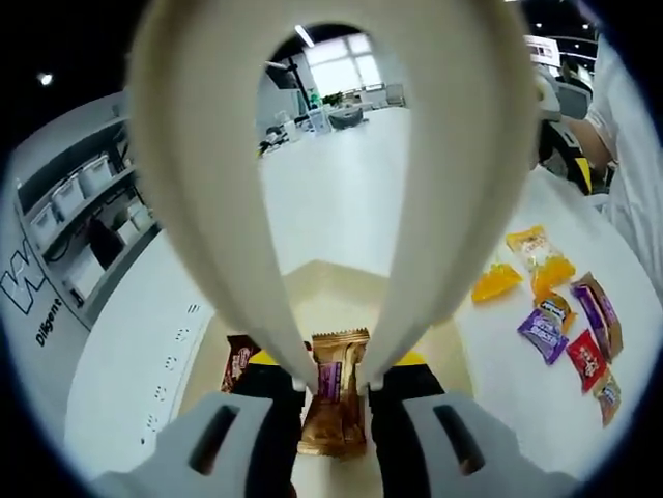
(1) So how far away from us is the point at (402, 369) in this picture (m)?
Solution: approximately 0.075 m
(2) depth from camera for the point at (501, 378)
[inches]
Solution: approximately 3.5 in
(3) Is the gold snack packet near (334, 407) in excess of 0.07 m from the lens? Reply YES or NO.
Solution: YES
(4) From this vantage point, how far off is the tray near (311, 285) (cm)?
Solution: approximately 18.4 cm
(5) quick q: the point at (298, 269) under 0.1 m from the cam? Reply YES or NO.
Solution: NO
